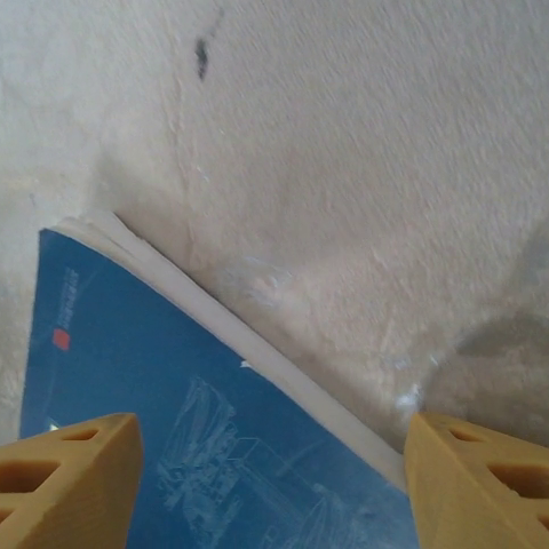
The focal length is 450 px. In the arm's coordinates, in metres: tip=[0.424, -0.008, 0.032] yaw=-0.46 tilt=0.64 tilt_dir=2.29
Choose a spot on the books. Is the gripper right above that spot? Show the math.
Books: pixel (195, 424)
Spot straight below the gripper: (319, 409)
Error right in the image ≈ -0.042 m
Error up in the image ≈ -0.019 m
Image right, in the arm's axes = (cos(yaw), sin(yaw)) = (cos(-0.46), sin(-0.46)) = (0.896, -0.444)
Image up, in the arm's axes = (-sin(yaw), cos(yaw)) = (0.444, 0.896)
Move = error right × image right + error up × image up = -0.042 × (0.896, -0.444) + (-0.019) × (0.444, 0.896) = (-0.046, 0.002) m
Goal = tip + move = (0.424, -0.008) + (-0.046, 0.002) = (0.378, -0.006) m
Distance to move = √((-0.046)² + 0.002²) = 0.046 m
Lined up (within 0.02 m)? 0.046 ≥ 0.02, so no
